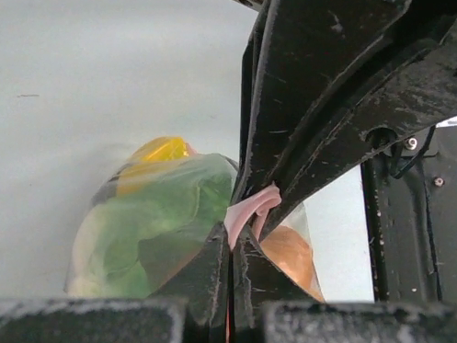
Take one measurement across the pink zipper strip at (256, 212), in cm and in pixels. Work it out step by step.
True size ≈ 2.1 cm
Edges: (226, 230), (281, 198)
Size in the image = √((281 - 226)² + (230 - 198)²) = 64 px
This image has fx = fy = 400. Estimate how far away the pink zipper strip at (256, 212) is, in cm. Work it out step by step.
Depth = focal length × true size / size in the image = 400 × 2.1 / 64 = 13.1 cm
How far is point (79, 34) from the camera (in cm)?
47.9
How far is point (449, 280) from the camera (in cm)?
43.6
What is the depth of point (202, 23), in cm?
49.4
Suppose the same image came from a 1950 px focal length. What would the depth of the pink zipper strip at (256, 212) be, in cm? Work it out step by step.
Depth = focal length × true size / size in the image = 1950 × 2.1 / 64 = 64.0 cm
